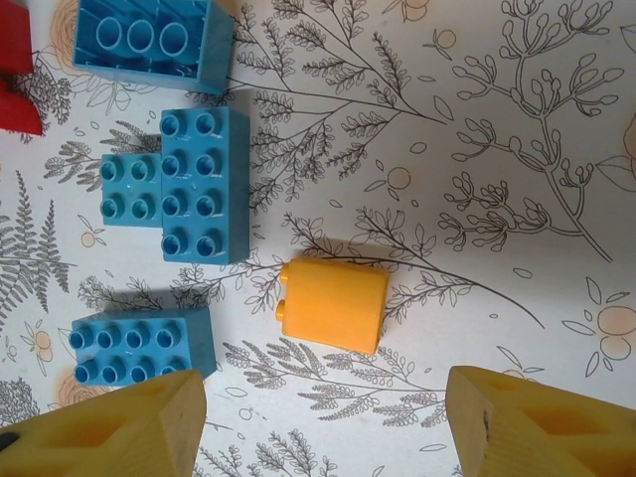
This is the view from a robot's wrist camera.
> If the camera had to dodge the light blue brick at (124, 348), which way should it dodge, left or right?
Right.
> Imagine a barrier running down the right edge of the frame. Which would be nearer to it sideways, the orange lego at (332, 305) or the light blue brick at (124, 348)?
The orange lego.
